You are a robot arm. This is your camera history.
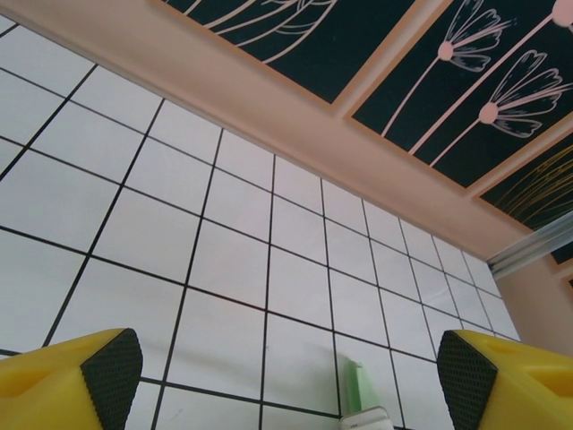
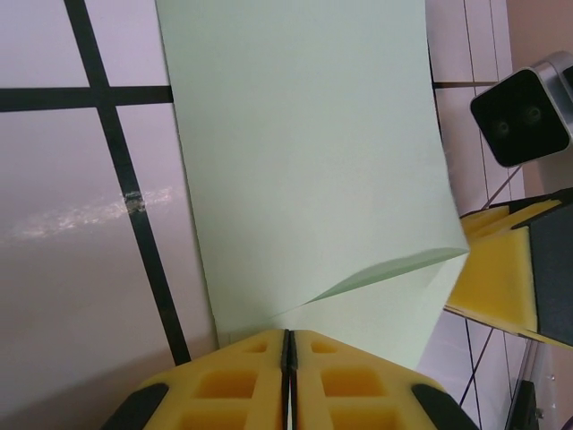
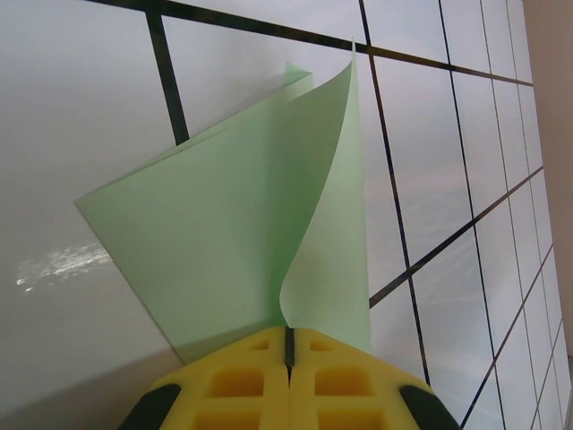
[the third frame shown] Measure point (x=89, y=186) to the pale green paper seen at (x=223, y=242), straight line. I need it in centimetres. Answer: 3.4 cm
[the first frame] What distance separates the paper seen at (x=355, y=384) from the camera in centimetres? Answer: 41.9 cm
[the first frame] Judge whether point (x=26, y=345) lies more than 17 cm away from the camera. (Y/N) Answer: Y
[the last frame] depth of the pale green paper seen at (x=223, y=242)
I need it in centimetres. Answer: 9.1 cm
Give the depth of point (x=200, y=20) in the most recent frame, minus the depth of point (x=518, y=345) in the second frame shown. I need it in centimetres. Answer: -28.7 cm
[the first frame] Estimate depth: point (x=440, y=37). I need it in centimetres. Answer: 51.5 cm
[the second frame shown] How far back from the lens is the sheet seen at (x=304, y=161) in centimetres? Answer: 11.2 cm
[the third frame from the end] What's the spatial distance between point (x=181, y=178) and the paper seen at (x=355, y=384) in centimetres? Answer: 33.6 cm
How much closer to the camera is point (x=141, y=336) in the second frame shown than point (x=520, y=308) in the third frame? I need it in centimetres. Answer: 23.2 cm
